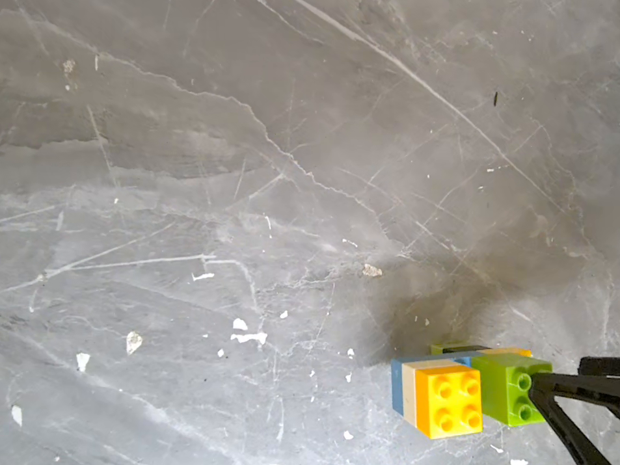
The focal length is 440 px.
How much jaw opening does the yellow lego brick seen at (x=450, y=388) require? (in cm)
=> 3.7 centimetres
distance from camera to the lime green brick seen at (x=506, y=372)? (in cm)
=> 24.9 centimetres
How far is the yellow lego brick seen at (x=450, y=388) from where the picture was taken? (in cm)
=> 25.0 centimetres
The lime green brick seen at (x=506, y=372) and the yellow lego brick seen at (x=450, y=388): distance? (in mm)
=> 33 millimetres
